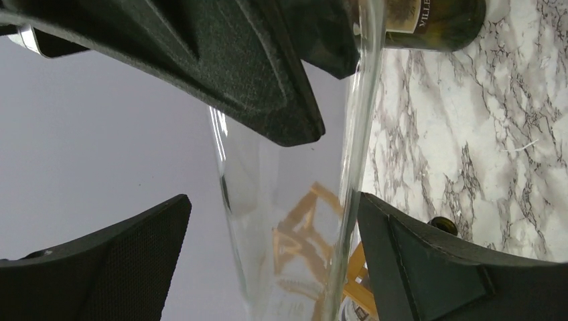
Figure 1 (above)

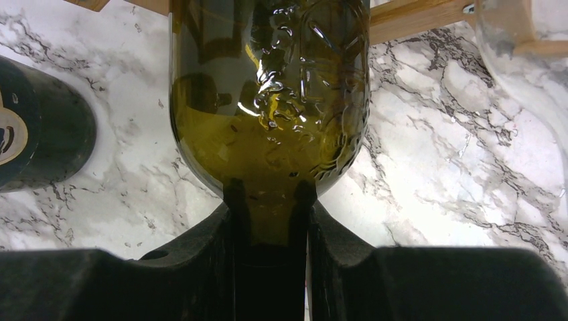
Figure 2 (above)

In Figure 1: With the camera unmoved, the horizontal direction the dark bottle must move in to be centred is left.
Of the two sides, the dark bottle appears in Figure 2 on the left.
